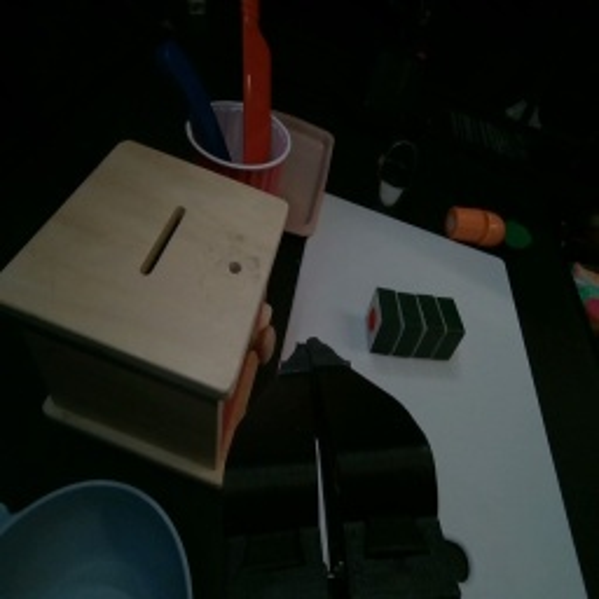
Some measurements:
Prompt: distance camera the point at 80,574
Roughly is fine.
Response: I'd say 233 millimetres.

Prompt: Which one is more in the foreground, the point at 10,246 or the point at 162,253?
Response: The point at 162,253 is in front.

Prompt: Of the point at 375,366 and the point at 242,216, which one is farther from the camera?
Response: The point at 375,366 is further away.

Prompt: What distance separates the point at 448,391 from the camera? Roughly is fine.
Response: Estimated at 371 millimetres.

